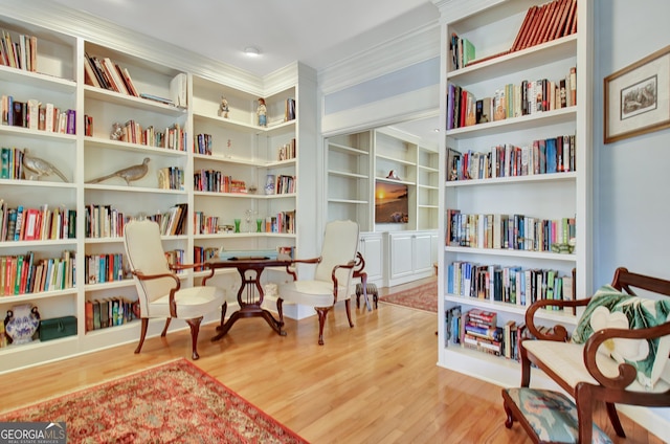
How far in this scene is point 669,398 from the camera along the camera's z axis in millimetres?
1311

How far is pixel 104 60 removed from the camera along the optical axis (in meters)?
2.97

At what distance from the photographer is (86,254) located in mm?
2910

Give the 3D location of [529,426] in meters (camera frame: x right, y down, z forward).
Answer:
(0.88, 0.93, 1.48)

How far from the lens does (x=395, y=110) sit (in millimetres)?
3209

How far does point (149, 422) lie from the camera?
1796mm

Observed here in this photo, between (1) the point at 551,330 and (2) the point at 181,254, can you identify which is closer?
(1) the point at 551,330

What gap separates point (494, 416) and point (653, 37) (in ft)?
7.53

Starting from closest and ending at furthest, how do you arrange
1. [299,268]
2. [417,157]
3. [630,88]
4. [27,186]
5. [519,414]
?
[519,414], [630,88], [27,186], [299,268], [417,157]

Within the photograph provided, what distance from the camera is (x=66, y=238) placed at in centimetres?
273

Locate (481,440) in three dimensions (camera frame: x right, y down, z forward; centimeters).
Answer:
(75, 112, 167)

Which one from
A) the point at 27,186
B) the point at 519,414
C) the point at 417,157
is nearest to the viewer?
the point at 519,414

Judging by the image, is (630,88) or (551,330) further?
(551,330)

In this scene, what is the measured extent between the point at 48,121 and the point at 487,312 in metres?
3.86

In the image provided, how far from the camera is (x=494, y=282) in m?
2.38

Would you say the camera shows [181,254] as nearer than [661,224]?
No

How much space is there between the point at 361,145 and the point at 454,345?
3.59 metres

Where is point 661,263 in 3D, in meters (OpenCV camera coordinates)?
(1.76, 0.22, 1.76)

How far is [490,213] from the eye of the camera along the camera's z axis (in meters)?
2.54

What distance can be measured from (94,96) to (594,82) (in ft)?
13.0

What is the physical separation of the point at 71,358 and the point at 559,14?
14.4ft

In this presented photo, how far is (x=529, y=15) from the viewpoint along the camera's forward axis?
218 cm

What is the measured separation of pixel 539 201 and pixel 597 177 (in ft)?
1.21
